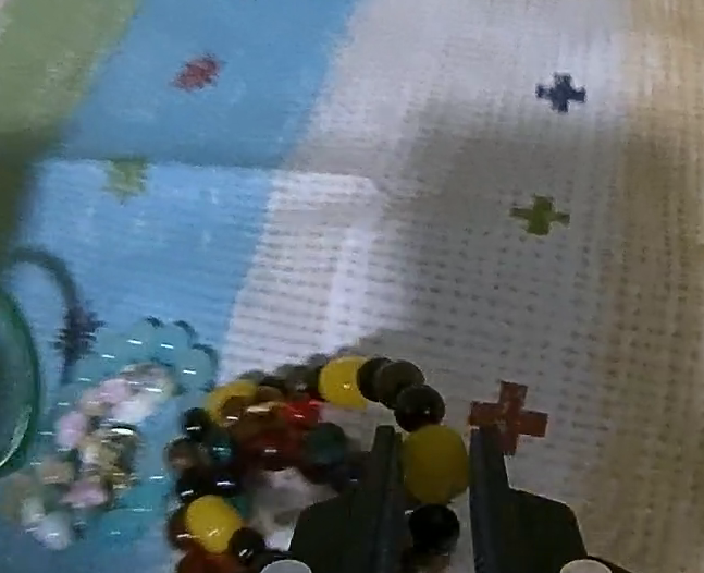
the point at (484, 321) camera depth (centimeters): 17.7
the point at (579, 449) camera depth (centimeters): 15.7
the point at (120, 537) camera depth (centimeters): 17.7
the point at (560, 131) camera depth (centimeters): 20.1
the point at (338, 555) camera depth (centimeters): 8.6
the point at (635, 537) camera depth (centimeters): 14.4
